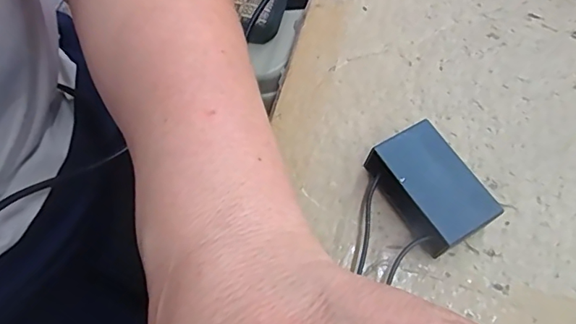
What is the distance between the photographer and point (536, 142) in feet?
0.70

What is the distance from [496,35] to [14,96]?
24.7 cm

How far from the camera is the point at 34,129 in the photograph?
11.76 inches

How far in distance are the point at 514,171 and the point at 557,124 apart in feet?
0.11

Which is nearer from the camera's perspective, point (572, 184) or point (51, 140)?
point (572, 184)

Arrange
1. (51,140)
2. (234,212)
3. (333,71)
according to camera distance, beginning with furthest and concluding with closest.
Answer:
(51,140) → (333,71) → (234,212)

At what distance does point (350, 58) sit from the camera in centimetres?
23.4

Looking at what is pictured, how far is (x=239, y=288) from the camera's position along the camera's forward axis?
0.403 feet

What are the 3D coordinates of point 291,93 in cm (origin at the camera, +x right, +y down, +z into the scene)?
(0.2, -3.2, 22.8)

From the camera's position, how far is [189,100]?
0.17 metres

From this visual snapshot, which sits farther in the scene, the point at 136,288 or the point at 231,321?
the point at 136,288

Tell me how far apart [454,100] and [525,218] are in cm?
6.1

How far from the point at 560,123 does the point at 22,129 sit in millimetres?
284

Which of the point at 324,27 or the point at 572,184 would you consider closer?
the point at 572,184

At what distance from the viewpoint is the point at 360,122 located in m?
0.22

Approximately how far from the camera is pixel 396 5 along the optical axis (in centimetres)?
24.5

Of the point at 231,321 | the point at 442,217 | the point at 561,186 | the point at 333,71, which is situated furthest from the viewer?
the point at 333,71

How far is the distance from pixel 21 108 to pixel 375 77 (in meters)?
0.19

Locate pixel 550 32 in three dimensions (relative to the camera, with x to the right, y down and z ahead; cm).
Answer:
(12.9, -6.3, 23.8)

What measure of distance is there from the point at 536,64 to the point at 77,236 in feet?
1.08

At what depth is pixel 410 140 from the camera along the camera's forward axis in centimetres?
19.4

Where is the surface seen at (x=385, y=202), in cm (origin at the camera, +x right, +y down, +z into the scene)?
(4.1, 1.7, 20.4)

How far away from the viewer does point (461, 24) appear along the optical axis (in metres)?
0.24
